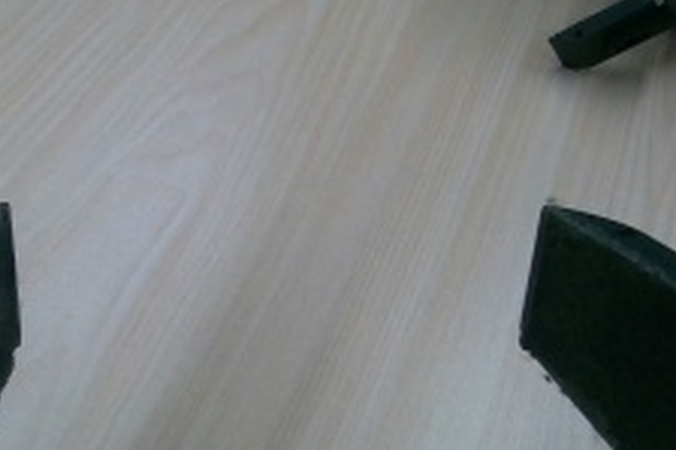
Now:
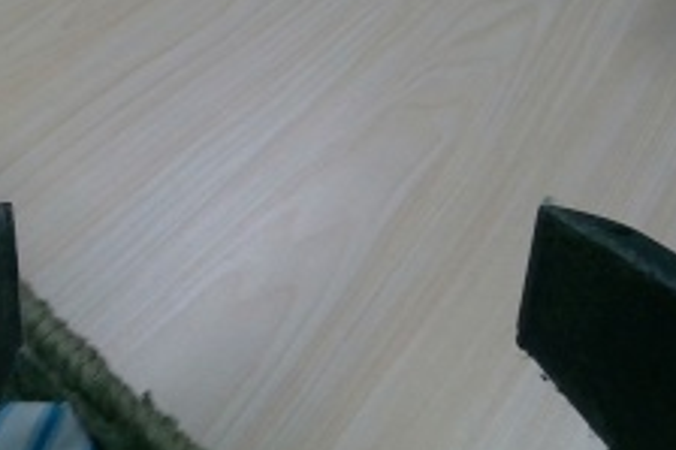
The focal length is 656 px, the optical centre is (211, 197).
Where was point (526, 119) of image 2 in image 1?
[294, 150]
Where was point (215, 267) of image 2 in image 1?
out of view
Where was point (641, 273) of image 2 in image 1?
on the gripper
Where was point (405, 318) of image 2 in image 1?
out of view
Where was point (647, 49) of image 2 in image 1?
[435, 32]
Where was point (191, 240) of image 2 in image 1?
out of view
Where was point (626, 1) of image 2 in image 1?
out of view
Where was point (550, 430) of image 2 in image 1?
out of view
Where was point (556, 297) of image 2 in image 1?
on the gripper
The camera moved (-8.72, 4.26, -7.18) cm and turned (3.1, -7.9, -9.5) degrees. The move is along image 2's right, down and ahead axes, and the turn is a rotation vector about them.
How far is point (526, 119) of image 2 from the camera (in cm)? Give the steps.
In image 1: (294, 150)
Lens distortion: small
Without the rotation = (294, 150) rotated by (-3.1, 7.9, 9.5) degrees = (391, 207)
Disparity in x = 391 − 526 = -135 px
Pixels from centre = 391 − 211 = 180 px
Depth = (focal length × move right − pixels from centre × move ahead) ÷ disparity = (656 × (-8.72) − 180 × (-7.18)) ÷ (-135) = (-5720.32 − (-1292.4)) ÷ (-135) = -4427.92 ÷ (-135) = 32.8 cm
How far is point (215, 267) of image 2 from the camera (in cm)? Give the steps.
In image 1: out of view, so can't triangulate
Depth ≈ 26.8 cm
